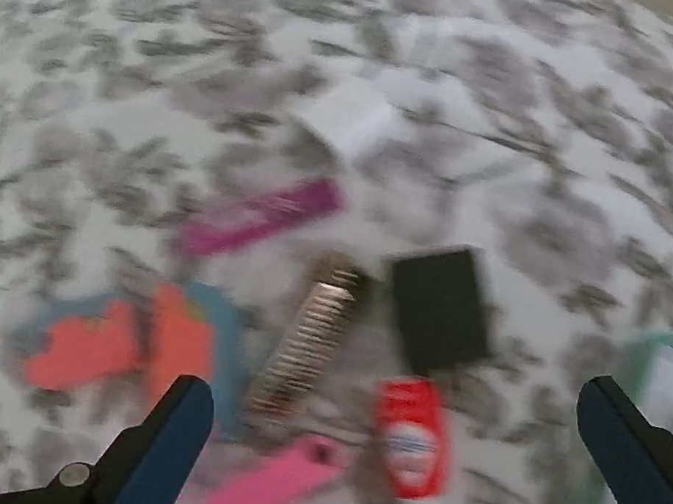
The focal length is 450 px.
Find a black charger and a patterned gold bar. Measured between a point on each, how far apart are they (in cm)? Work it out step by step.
Black charger: at (442, 318), depth: about 18.9 cm
Patterned gold bar: at (310, 344), depth: about 19.3 cm
Gap across the image: about 5.8 cm
Depth gap = 19.3 - 18.9 = 0.4 cm
Total distance = sqrt(gap across the image^2 + depth gap^2) = sqrt(5.8^2 + 0.4^2) = 5.8 cm
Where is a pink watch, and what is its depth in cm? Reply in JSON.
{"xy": [274, 483], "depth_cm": 14.1}
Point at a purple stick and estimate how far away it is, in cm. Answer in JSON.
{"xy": [259, 217], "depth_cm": 22.0}
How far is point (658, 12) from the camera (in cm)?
32.7
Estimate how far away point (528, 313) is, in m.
0.219
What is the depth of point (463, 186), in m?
0.242
